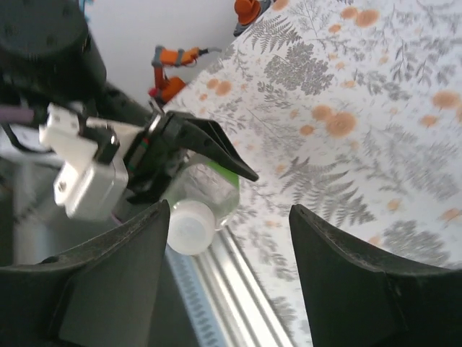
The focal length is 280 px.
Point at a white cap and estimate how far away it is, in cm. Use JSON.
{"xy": [189, 226], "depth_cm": 18.7}
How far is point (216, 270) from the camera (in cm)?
47.6
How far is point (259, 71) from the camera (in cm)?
59.9
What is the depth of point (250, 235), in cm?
46.9
